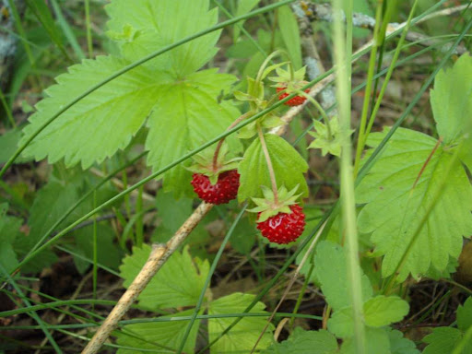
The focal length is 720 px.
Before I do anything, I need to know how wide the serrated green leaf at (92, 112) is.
2.6 cm

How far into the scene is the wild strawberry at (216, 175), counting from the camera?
18.5 cm

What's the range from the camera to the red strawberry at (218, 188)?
18.5 cm

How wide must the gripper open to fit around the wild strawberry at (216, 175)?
1.2 cm

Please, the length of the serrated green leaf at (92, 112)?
4.5 cm

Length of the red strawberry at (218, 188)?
1.2 cm

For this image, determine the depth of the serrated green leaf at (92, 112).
20.4 cm

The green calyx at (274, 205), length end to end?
1.3 cm

